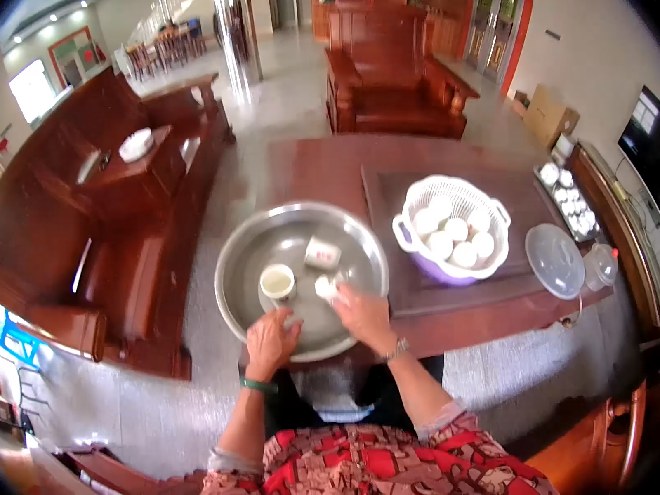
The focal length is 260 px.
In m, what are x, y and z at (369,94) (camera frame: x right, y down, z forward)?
(0.218, -0.826, 1.187)

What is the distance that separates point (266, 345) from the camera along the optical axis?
37.6cm

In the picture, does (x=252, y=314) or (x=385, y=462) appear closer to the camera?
(x=385, y=462)

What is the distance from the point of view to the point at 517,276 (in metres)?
0.58

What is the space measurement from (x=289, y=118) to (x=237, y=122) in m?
0.47

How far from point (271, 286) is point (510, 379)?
1147mm

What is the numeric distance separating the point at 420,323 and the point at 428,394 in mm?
223

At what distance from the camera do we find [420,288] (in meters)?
0.55

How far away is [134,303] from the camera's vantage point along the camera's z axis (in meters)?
0.70

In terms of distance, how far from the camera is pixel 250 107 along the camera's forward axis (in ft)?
6.91

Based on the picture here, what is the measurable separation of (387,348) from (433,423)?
5.91 inches

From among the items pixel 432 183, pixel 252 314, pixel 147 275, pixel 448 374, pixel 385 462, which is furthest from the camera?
pixel 448 374

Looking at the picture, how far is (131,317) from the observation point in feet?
2.20

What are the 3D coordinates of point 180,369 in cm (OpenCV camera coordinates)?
(-65.0, 53.6, 87.4)

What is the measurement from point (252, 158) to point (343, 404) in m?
1.56

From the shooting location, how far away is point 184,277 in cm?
103.2

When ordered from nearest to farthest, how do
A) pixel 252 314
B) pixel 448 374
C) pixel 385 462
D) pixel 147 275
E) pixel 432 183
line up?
pixel 385 462 → pixel 252 314 → pixel 432 183 → pixel 147 275 → pixel 448 374

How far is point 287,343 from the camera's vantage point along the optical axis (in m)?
0.39

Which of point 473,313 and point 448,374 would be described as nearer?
point 473,313

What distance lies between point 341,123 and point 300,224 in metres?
0.94

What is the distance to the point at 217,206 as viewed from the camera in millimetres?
1436

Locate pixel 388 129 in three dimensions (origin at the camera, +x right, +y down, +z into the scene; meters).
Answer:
(0.339, -0.672, 1.314)
